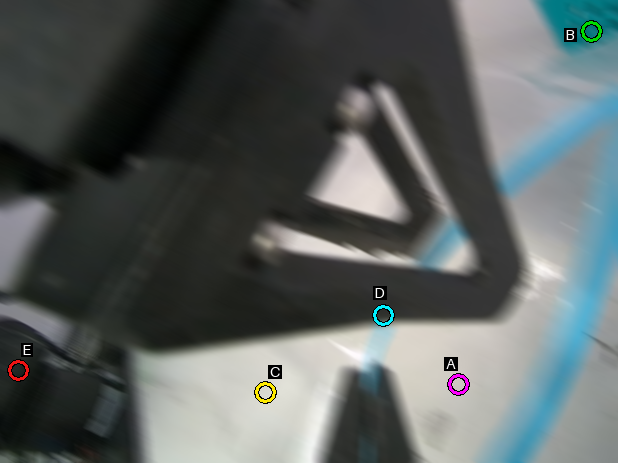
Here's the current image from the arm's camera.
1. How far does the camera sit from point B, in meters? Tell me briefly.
Depth: 0.170 m.
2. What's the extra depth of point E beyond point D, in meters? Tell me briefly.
0.235 m farther.
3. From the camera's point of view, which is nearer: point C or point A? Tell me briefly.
Closer: point A
